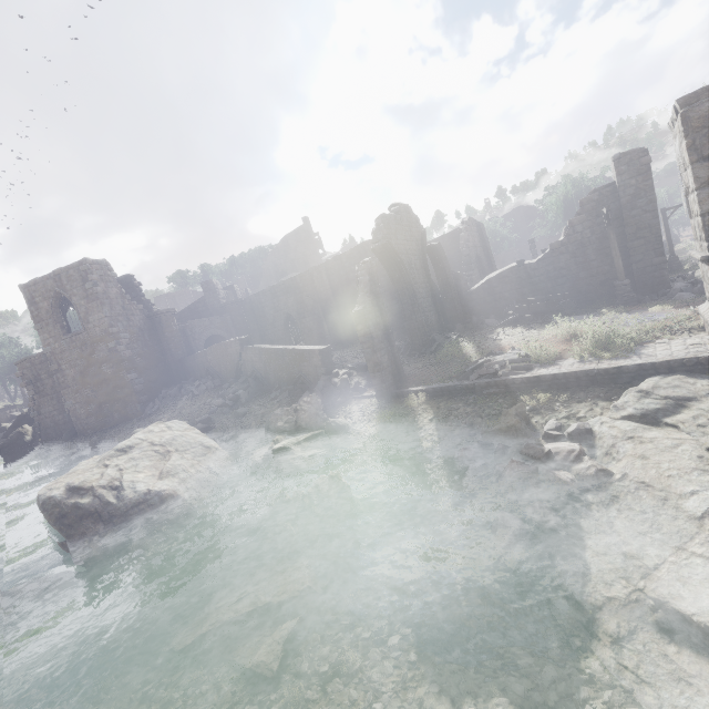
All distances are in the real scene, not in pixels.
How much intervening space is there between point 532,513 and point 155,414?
76.7 ft

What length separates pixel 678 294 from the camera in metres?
15.2

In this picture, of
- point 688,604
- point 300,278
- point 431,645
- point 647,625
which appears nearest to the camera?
point 688,604

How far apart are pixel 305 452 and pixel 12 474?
942 inches

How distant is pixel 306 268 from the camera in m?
66.2

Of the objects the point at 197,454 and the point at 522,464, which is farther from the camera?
the point at 197,454

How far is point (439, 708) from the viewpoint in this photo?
5.04 meters

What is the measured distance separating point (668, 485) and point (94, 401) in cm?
3069

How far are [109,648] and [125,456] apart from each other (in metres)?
5.66

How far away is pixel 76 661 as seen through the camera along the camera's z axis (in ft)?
26.1

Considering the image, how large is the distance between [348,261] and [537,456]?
21504 mm

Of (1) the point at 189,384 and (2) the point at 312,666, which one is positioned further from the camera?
(1) the point at 189,384

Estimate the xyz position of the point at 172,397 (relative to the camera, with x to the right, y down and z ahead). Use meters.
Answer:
(-12.54, 2.93, 24.39)

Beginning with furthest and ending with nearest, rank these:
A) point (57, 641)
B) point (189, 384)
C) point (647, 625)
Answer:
point (189, 384) → point (57, 641) → point (647, 625)

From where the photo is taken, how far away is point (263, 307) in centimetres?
3300

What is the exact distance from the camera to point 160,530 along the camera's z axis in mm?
10664

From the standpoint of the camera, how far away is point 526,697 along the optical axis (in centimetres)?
479

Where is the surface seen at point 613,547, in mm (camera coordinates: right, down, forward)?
(4321, 3229, 5922)

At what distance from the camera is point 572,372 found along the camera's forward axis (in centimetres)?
1016

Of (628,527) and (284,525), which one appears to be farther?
(284,525)

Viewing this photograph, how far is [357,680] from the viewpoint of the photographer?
5.80 m

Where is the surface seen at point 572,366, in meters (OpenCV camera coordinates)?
(6.73, 0.36, 10.95)

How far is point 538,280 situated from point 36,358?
3610 centimetres
